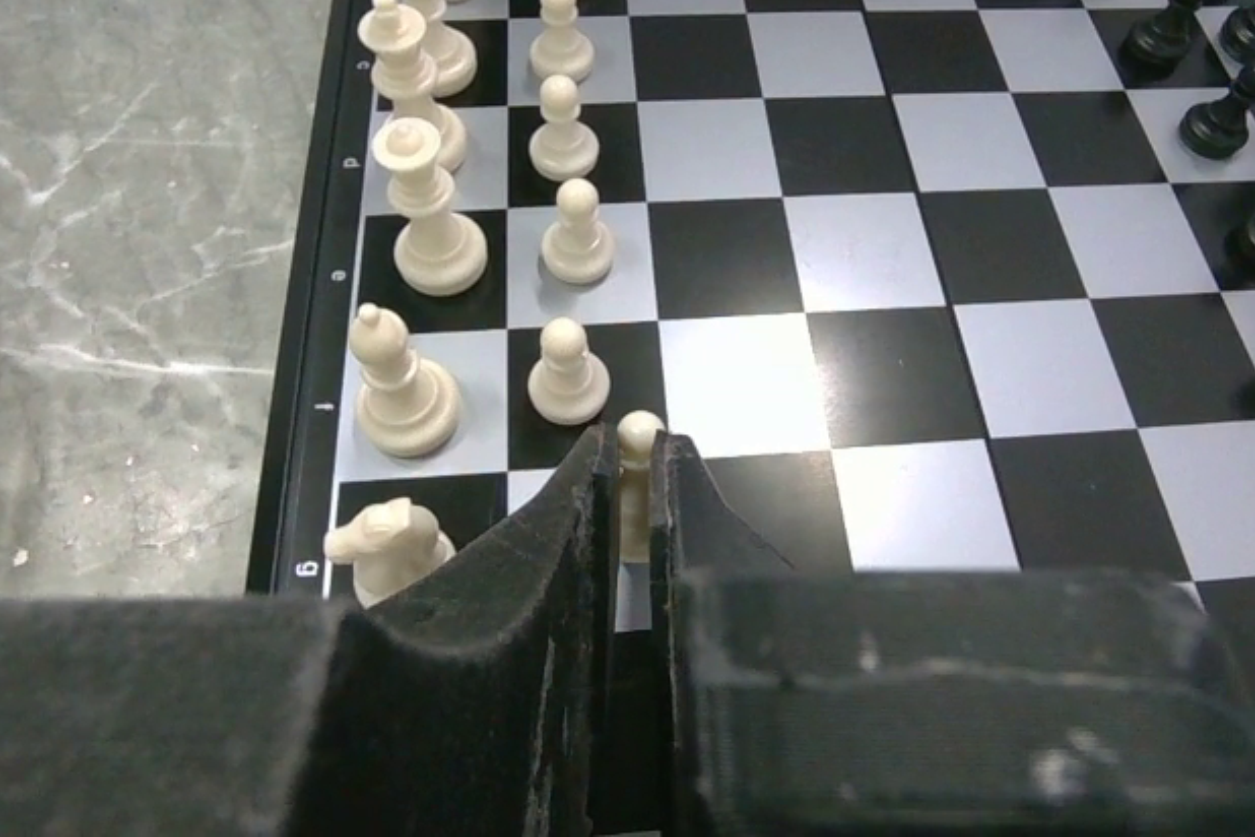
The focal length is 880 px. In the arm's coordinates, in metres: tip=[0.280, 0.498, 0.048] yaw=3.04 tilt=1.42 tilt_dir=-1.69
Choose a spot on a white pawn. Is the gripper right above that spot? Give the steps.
White pawn: pixel (571, 378)
Where the gripper would land: (637, 501)
Gap right in the image ≈ -0.013 m
Gap up in the image ≈ 0.019 m
Image right, in the arm's axes = (cos(yaw), sin(yaw)) = (cos(3.04), sin(3.04)) = (-0.995, 0.101)
Image up, in the arm's axes = (-sin(yaw), cos(yaw)) = (-0.101, -0.995)
Move = gap right × image right + gap up × image up = -0.013 × (-0.995, 0.101) + 0.019 × (-0.101, -0.995) = (0.011, -0.020) m
Goal = tip + move = (0.280, 0.498) + (0.011, -0.020) = (0.291, 0.478) m
Distance to move = √(0.011² + (-0.020)²) = 0.023 m
Lined up (within 0.02 m)? 0.023 ≥ 0.02, so no
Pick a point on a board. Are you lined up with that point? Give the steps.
Board: pixel (941, 324)
Where the gripper would land: (637, 501)
Gap right in the image ≈ 0.064 m
Gap up in the image ≈ 0.041 m
Image right, in the arm's axes = (cos(yaw), sin(yaw)) = (cos(3.04), sin(3.04)) = (-0.995, 0.101)
Image up, in the arm's axes = (-sin(yaw), cos(yaw)) = (-0.101, -0.995)
Move = gap right × image right + gap up × image up = 0.064 × (-0.995, 0.101) + 0.041 × (-0.101, -0.995) = (-0.068, -0.034) m
Goal = tip + move = (0.280, 0.498) + (-0.068, -0.034) = (0.212, 0.464) m
Distance to move = √((-0.068)² + (-0.034)²) = 0.076 m
Lined up (within 0.02 m)? 0.076 ≥ 0.02, so no
